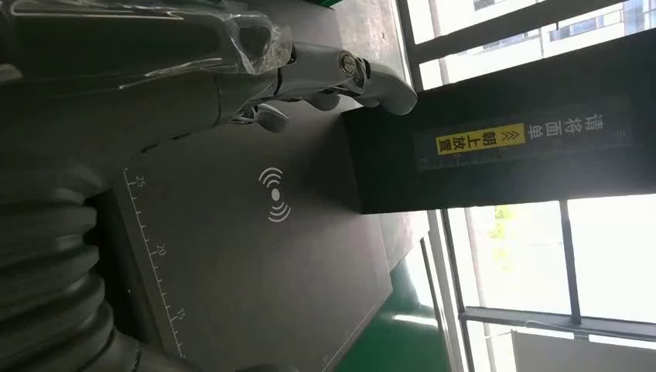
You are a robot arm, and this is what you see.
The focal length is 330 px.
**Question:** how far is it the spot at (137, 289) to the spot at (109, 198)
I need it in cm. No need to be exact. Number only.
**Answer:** 7

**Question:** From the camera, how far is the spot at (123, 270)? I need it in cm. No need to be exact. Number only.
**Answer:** 23

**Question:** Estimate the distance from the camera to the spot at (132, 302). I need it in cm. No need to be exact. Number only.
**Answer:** 23

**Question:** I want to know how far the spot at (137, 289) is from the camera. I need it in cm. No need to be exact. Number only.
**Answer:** 23

